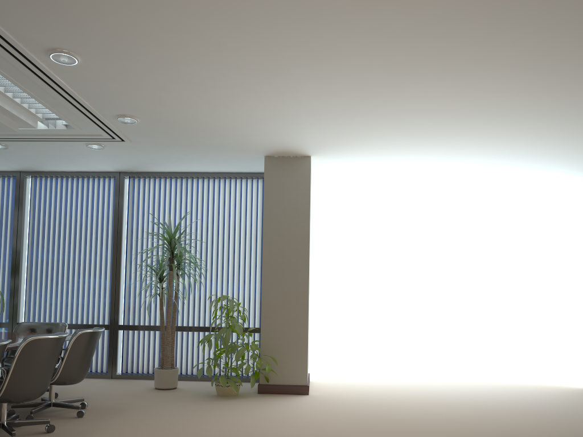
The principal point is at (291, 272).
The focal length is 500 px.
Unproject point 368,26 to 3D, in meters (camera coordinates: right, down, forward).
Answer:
(0.53, -1.67, 3.42)

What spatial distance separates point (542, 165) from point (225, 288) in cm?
468

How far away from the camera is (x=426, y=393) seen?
6.54 metres

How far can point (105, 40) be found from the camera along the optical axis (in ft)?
12.1

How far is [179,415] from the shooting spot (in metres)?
5.03

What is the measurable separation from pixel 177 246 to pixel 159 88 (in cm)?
223

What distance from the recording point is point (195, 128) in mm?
5507

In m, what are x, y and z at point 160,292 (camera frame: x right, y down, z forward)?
(-1.65, 0.26, 6.33)

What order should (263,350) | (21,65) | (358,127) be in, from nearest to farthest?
1. (21,65)
2. (358,127)
3. (263,350)

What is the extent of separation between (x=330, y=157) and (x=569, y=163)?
10.3ft

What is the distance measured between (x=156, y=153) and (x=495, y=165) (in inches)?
178

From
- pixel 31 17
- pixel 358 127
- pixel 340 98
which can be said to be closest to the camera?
pixel 31 17

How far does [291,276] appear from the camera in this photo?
639 centimetres

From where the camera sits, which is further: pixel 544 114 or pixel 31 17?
pixel 544 114

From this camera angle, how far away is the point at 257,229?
7.44m

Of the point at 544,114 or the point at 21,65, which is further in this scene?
the point at 544,114

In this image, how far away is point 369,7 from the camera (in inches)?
126

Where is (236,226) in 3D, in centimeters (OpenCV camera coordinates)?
(-81, -68, 744)

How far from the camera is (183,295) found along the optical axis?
264 inches

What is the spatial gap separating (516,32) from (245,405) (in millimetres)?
4313

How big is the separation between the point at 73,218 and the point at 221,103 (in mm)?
3862

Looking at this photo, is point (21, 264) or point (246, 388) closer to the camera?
point (246, 388)

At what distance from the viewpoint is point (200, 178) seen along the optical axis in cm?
749
